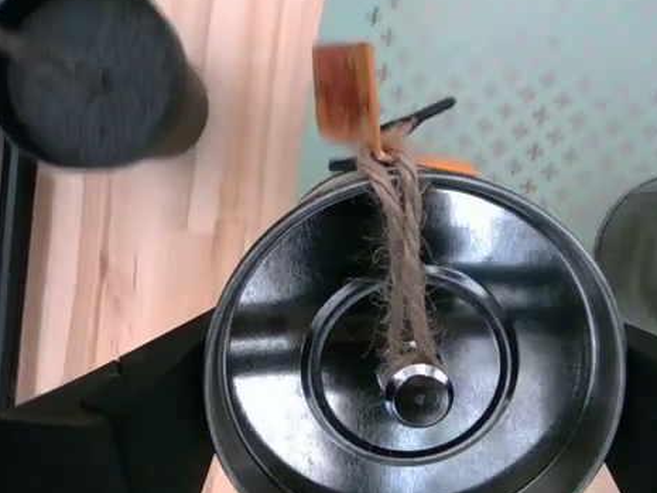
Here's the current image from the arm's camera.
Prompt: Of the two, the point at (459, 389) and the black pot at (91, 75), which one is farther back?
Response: the black pot at (91, 75)

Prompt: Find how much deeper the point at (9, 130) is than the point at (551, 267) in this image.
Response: 8.1 inches

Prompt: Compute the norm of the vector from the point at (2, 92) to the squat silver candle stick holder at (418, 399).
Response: 12.7 inches

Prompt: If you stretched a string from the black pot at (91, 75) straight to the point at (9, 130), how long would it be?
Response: 2.3 inches

